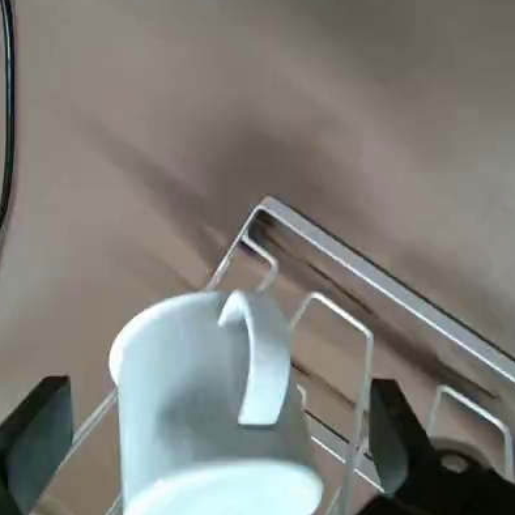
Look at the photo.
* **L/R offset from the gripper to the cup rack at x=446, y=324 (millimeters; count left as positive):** -110
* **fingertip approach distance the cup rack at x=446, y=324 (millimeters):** 111
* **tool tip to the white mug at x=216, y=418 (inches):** 0.4
